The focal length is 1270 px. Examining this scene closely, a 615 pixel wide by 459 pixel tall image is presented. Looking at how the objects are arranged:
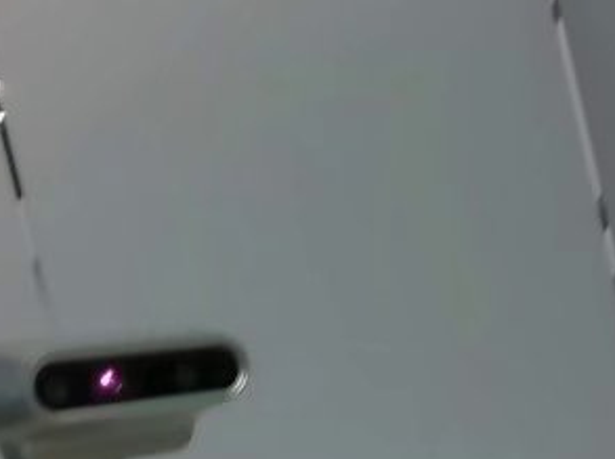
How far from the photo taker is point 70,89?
2.780 ft

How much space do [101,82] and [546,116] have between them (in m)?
0.32

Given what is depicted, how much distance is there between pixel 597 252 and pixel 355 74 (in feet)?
0.72

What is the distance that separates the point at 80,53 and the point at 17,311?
0.566 feet

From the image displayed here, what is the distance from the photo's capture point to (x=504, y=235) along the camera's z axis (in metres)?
0.91

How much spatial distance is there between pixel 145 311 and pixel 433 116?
0.799 feet

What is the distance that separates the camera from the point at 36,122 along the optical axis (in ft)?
2.76

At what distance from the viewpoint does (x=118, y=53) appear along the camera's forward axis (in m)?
0.86

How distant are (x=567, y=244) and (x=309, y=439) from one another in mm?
237

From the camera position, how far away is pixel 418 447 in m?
0.88

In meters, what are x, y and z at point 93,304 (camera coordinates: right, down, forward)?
(-0.139, 0.049, 0.839)

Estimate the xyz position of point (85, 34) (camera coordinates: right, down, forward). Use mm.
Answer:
(-144, -127, 852)

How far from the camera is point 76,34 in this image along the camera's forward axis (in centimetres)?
85.1

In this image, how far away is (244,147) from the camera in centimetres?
86.9

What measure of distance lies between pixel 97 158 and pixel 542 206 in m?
0.32

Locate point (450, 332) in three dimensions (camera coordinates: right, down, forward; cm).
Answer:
(10.1, 7.3, 89.2)

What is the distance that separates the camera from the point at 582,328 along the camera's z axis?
0.92 metres

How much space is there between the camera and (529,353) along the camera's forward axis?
905 mm
